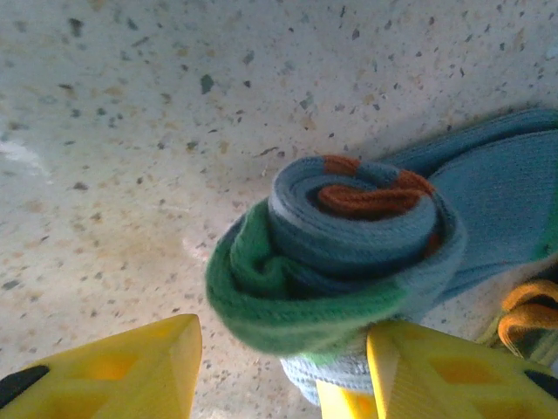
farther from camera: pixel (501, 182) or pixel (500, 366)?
pixel (501, 182)
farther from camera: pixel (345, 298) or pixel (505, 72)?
pixel (505, 72)
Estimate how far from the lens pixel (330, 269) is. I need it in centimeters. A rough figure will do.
8
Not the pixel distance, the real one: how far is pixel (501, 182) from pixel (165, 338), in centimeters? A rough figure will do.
12
